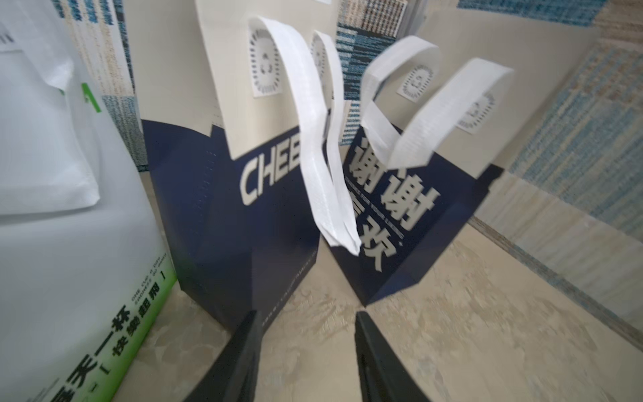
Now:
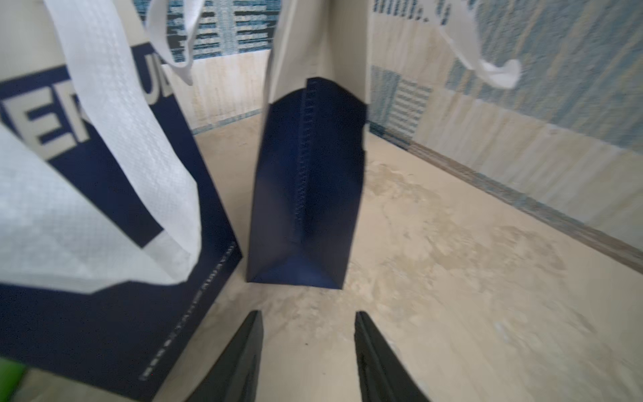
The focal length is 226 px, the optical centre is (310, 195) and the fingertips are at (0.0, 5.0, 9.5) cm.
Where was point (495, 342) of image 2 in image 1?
[527, 394]
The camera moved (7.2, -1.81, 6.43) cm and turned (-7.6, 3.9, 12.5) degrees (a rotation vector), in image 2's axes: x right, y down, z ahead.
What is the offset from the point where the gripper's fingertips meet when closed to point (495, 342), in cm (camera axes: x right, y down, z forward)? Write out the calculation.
Same point in image 1: (527, 394)
Lens distortion: small, but non-square pixels can throw off triangulation
Depth by eye ≈ 21.0 cm
Right of the camera ≈ 17.3 cm
Down from the camera ≈ 12.9 cm
From the fingertips = (right, down, depth) - fingertips = (17.3, 12.9, 21.0) - (0.0, 5.0, 9.5) = (17.3, 7.9, 11.5) cm
Would closing now pinch that exact spot? no
